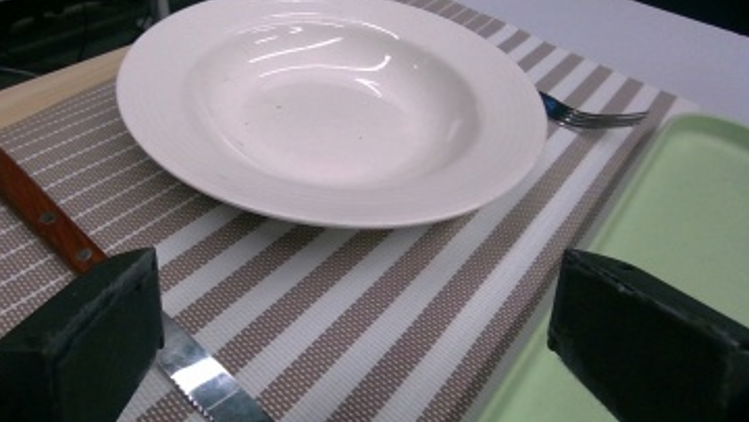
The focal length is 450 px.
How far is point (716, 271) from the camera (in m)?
0.21
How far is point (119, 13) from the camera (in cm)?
152.6
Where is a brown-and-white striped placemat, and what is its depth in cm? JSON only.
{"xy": [373, 292], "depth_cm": 18.6}
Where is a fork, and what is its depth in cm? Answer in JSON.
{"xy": [591, 117], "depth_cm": 28.1}
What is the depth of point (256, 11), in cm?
27.0
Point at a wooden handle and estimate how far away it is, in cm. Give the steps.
Pixel: (30, 202)
Endpoints: (23, 219), (46, 196)
Span in pixels = √((46 − 23)² + (219 − 196)²) = 33 px
Real span ≈ 1.3 cm
Distance from the camera = focal length × real span ÷ span in pixels = 450 × 1.3 ÷ 33 = 17.7 cm
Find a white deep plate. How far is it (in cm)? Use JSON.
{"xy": [333, 100], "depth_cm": 25.9}
